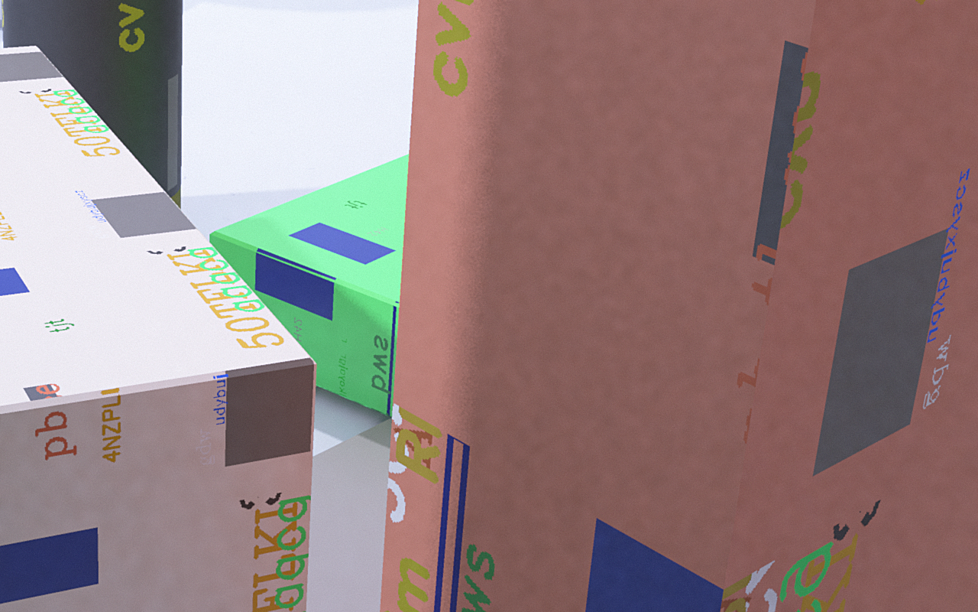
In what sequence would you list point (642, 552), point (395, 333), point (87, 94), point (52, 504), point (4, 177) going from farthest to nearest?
point (87, 94) > point (395, 333) > point (4, 177) > point (52, 504) > point (642, 552)

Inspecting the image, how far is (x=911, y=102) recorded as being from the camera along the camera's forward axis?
197 mm

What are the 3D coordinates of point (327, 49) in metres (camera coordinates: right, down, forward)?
(-0.056, -0.088, 0.637)

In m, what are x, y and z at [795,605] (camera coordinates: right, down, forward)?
(0.036, 0.035, 0.219)

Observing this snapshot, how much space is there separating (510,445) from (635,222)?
1.48 inches

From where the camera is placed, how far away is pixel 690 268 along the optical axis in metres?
0.197

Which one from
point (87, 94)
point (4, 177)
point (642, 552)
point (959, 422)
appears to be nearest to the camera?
point (642, 552)

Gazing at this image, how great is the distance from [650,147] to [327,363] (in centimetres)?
21.6

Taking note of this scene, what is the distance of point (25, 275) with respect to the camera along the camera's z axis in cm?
28.6

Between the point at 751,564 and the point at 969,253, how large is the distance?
46 mm

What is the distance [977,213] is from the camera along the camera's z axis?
8.55 inches

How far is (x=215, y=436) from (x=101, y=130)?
101mm

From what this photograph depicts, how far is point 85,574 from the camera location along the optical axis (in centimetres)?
26.5

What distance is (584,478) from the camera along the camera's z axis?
217 mm

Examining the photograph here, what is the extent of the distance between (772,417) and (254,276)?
0.742 ft

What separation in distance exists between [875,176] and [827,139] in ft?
0.041

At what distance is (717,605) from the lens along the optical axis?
0.206m

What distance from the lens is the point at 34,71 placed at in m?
0.373

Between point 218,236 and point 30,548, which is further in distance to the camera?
point 218,236

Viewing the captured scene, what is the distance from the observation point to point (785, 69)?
181mm

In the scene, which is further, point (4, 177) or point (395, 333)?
point (395, 333)

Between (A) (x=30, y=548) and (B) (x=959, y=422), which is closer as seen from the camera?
(B) (x=959, y=422)

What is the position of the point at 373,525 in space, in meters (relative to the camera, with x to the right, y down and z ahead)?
(-0.022, 0.043, 0.359)
